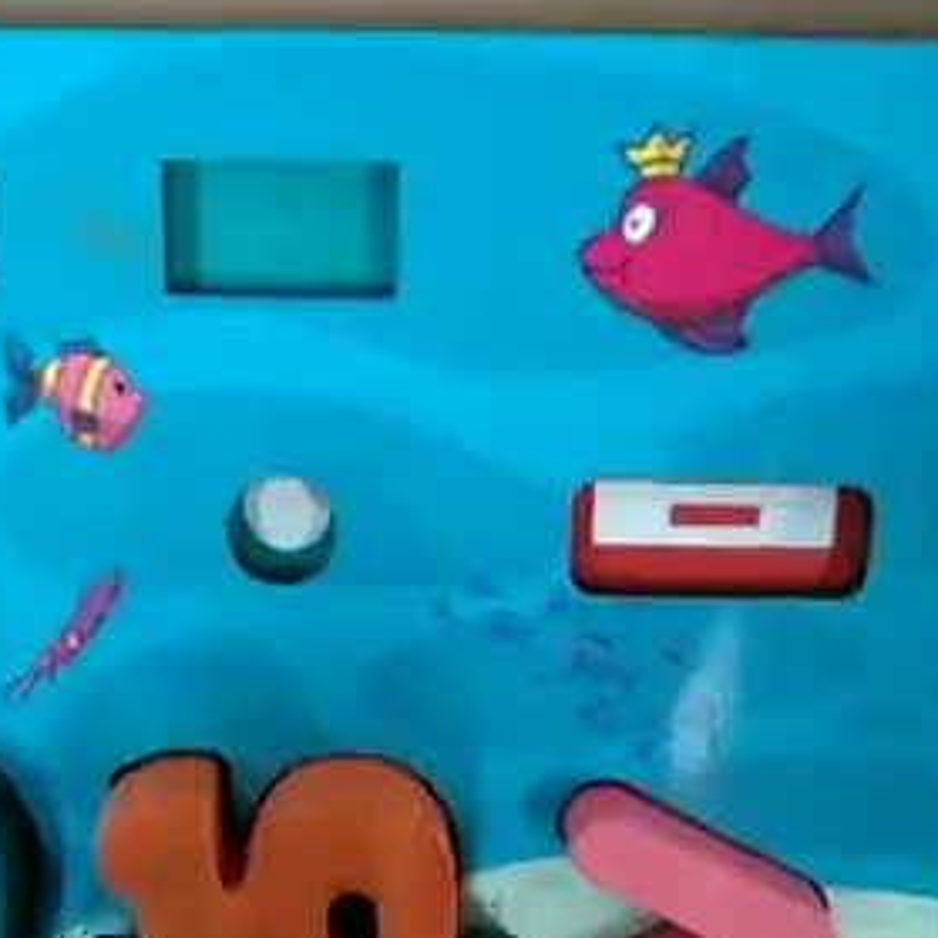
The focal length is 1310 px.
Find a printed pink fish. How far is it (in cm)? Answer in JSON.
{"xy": [82, 381], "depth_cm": 14.4}
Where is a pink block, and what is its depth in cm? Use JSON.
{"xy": [744, 932], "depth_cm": 15.0}
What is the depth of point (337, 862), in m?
0.15
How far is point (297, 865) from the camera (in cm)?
14.8
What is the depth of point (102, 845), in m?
0.15
